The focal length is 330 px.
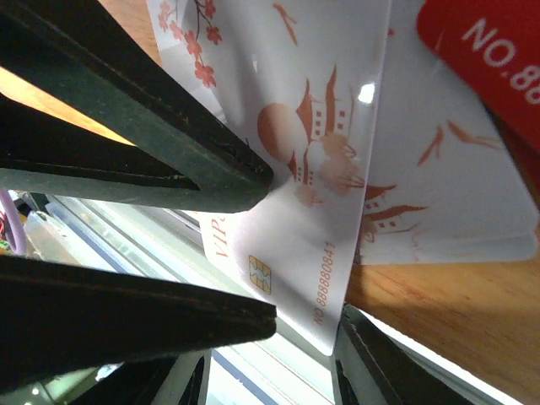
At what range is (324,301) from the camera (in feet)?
0.28

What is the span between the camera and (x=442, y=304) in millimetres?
64

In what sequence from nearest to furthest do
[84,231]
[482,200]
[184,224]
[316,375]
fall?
[482,200], [316,375], [184,224], [84,231]

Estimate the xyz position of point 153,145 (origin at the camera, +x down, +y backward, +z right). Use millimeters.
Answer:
(-10, -58, -20)

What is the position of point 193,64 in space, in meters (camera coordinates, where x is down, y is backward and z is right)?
(-0.030, -0.073, -0.016)

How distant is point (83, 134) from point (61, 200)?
22.9 cm

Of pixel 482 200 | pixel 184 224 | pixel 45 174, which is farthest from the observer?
pixel 184 224

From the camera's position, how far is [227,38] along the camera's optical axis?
6.3 cm

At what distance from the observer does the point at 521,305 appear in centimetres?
5.3

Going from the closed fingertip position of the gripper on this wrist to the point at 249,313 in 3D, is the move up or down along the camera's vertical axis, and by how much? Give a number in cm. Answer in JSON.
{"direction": "up", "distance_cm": 1.6}

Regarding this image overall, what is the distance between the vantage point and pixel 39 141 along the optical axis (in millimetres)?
70

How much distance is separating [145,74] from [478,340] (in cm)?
7.6

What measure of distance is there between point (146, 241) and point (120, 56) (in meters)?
0.14

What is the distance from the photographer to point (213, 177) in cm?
6.7

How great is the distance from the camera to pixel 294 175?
7.1cm

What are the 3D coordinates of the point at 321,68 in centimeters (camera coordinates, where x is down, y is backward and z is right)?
(-2.1, -5.4, 0.9)

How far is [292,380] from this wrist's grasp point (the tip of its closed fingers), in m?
0.05

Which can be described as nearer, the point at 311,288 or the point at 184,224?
the point at 311,288

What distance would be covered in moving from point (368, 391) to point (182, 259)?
0.347 ft

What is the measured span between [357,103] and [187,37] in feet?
0.13

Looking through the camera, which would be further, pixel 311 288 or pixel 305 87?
pixel 311 288

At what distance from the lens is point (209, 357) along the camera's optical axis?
9.7cm

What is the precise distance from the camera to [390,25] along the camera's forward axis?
1.74 inches

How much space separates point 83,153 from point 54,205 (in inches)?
9.81

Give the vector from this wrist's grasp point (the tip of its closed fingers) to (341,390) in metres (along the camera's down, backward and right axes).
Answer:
(0.014, 0.013, 0.018)

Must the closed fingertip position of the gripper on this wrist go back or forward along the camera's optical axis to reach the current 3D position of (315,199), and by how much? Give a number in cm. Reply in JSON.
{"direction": "back", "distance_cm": 2.5}
